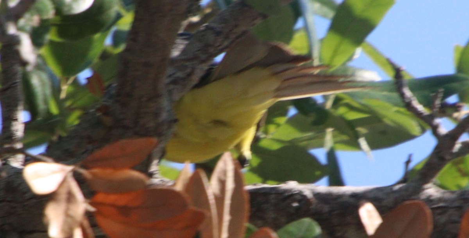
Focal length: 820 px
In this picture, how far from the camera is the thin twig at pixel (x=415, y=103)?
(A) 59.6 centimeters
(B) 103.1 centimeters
(A)
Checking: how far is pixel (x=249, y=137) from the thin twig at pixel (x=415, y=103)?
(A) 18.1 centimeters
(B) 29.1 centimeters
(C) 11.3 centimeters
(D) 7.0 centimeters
(B)
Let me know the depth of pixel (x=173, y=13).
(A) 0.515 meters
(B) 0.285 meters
(A)
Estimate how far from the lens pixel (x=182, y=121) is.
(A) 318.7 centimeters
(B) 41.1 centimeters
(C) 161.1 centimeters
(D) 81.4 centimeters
(D)
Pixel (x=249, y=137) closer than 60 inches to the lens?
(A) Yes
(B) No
(A)
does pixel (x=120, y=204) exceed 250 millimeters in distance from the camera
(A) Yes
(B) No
(A)
